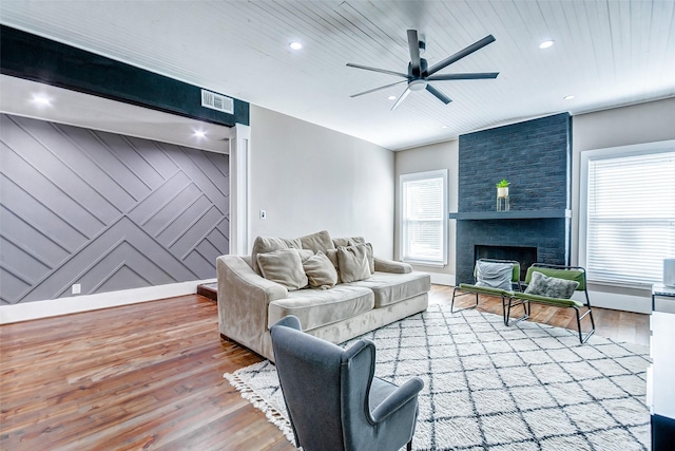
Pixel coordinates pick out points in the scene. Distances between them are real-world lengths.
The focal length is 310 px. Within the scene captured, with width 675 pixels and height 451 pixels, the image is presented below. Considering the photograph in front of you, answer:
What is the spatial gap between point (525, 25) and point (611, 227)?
3.26 metres

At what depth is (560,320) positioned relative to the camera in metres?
3.66

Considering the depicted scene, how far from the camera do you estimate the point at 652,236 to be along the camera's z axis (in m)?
3.94

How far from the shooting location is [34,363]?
2.56m

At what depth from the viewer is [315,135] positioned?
16.4ft

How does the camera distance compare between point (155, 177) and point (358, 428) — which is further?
point (155, 177)

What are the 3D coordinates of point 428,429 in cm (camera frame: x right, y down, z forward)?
(50, 112, 171)

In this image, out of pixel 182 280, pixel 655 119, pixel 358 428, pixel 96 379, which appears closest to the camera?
pixel 358 428

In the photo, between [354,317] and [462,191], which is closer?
[354,317]

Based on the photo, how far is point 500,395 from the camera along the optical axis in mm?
2047

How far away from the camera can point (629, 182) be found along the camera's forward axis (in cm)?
410

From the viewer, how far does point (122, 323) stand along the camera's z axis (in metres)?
3.60

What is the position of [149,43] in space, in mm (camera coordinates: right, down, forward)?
(-1655, -1595, 2729)

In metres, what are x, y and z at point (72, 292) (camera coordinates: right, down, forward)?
(-3.51, 0.88, 4.11)

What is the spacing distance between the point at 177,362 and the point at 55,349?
1332mm

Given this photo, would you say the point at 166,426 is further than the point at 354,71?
No

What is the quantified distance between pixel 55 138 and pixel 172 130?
1.39 metres

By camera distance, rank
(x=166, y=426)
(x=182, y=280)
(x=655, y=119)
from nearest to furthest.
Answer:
(x=166, y=426), (x=655, y=119), (x=182, y=280)

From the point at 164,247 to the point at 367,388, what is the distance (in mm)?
4798

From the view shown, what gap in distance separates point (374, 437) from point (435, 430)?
77cm

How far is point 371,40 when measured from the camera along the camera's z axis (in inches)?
108

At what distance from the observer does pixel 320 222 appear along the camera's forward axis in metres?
5.05

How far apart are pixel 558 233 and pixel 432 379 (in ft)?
11.5
